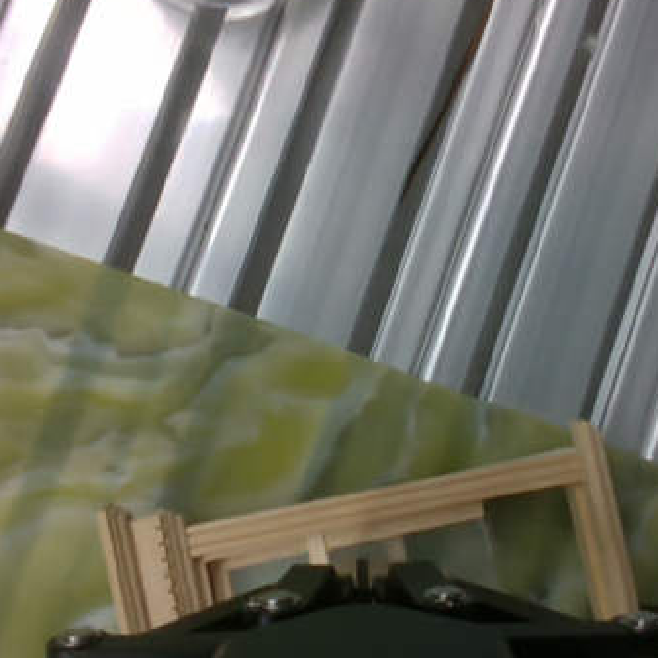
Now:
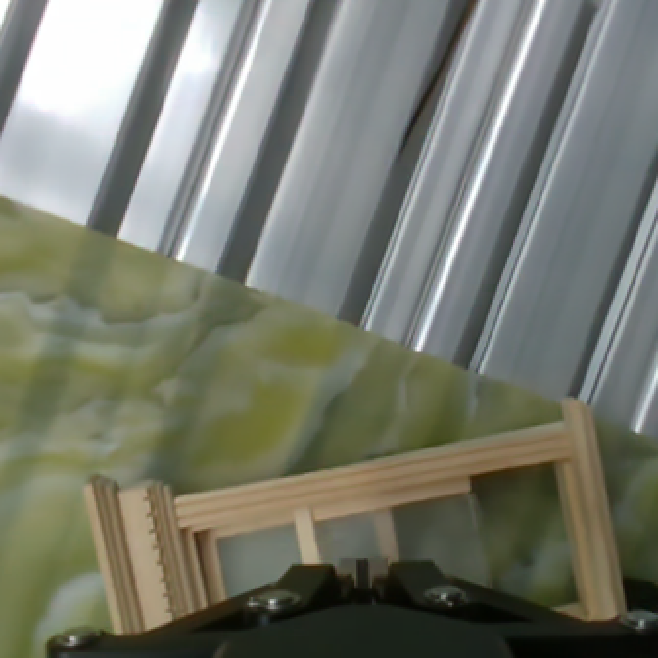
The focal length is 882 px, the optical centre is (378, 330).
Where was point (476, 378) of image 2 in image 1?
[485, 406]
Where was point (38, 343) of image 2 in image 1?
[54, 377]
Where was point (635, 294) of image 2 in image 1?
[639, 324]
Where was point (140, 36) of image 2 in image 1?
[155, 85]
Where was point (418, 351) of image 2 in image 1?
[426, 381]
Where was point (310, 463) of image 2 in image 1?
[322, 492]
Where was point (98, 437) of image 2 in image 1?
[112, 470]
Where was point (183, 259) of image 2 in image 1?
[195, 294]
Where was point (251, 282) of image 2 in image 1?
[261, 316]
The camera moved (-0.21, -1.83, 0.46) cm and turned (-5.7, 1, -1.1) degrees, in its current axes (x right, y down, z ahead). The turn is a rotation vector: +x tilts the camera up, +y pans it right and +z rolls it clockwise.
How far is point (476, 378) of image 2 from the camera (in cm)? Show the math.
In image 1: (485, 406)
Lens distortion: small
Without the rotation = (485, 406) rotated by (5.7, -1, 1.1) degrees = (468, 320)
Parallax in y = 320 - 378 = -58 px
Pixels from centre = 320 - 330 = -10 px
Depth = (focal length * move down - pixels from centre * move ahead) / parallax = (882 * (-1.83) - (-10) * 0.46) / (-58) = (-1614.06 - (-4.6)) / (-58) = -1609.46 / (-58) = 27.7 cm
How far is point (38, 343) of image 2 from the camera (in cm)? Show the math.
In image 1: (54, 377)
Lens distortion: small
Without the rotation = (54, 377) rotated by (5.7, -1, 1.1) degrees = (36, 283)
Parallax in y = 283 - 343 = -60 px
Pixels from centre = 283 - 330 = -47 px
Depth = (focal length * move down - pixels from centre * move ahead) / parallax = (882 * (-1.83) - (-47) * 0.46) / (-60) = (-1614.06 - (-21.62)) / (-60) = -1592.44 / (-60) = 26.5 cm
